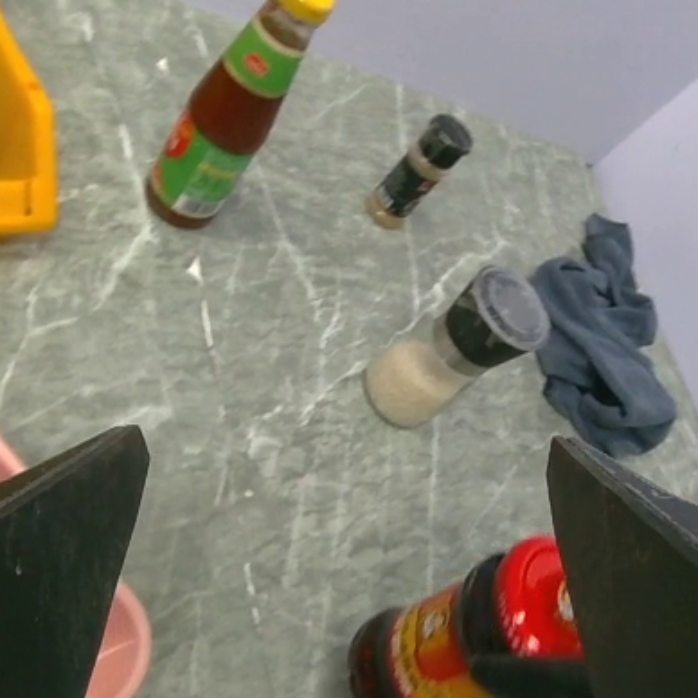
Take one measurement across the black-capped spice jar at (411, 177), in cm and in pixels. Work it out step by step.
True span ≈ 11.0 cm
Edge pixels: (375, 218), (462, 122)
Span in pixels = √((462 - 375)² + (218 - 122)²) = 130 px
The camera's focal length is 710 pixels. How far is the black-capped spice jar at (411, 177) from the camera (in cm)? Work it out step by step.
Distance = focal length × true span / span in pixels = 710 × 11.0 / 130 = 60.1 cm
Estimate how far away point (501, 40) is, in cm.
74.8
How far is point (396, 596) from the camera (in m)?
0.456
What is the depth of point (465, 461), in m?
0.550
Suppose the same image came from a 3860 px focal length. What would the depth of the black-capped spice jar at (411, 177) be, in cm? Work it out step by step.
Distance = focal length × true span / span in pixels = 3860 × 11.0 / 130 = 326.6 cm
